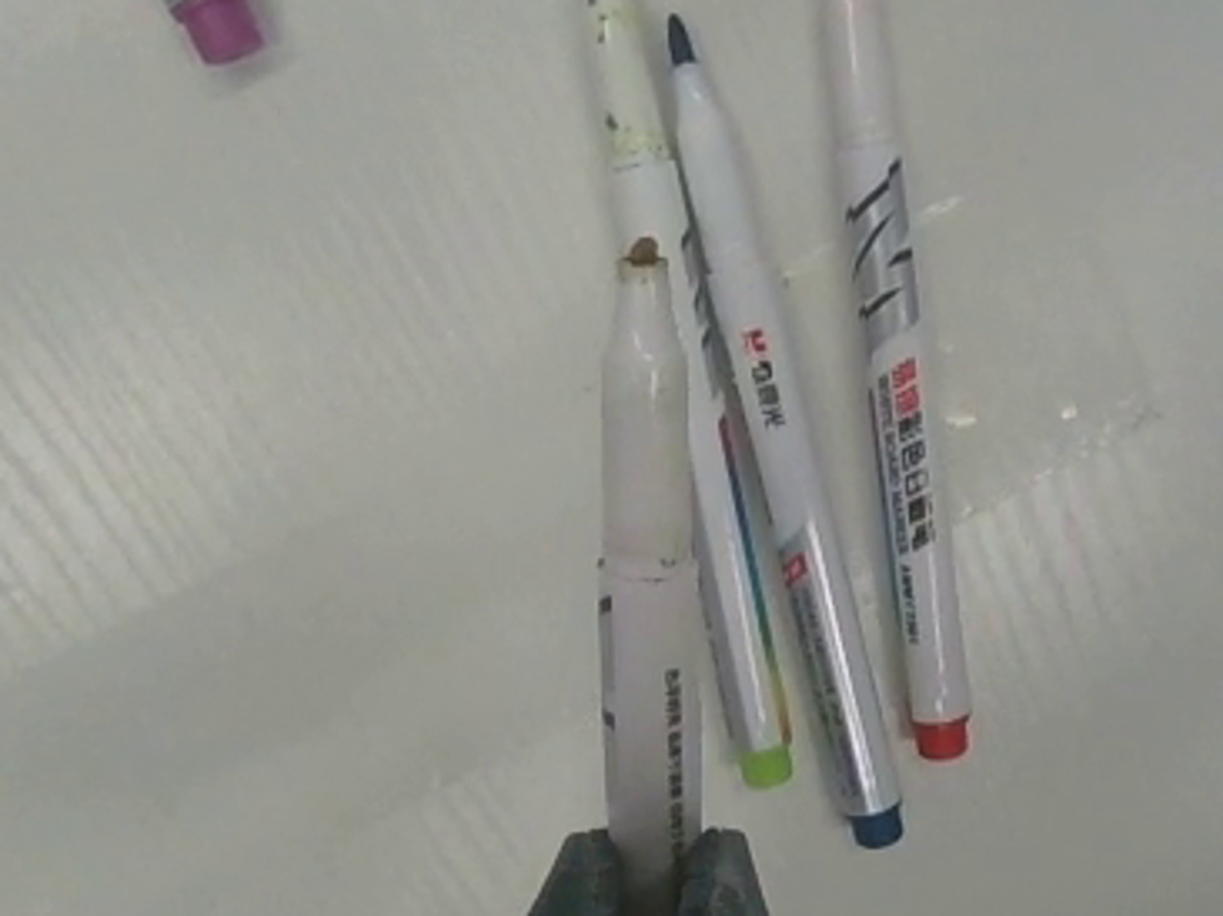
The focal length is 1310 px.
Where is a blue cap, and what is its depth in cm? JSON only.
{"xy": [877, 830], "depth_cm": 22.7}
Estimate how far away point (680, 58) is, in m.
0.19
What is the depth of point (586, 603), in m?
0.21
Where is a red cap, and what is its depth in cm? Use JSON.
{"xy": [943, 740], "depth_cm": 22.4}
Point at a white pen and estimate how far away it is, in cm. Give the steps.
Position in the image: (743, 289)
Edges: (677, 17), (880, 848)
Size in pixels = sqrt((880 - 677)**2 + (848 - 17)**2) = 855 px
Real size ~ 13.6 cm
Depth = focal length * real size / size in pixels = 1310 * 13.6 / 855 = 20.8 cm
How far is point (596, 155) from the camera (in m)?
0.19
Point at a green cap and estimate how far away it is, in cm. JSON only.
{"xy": [766, 767], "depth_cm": 22.2}
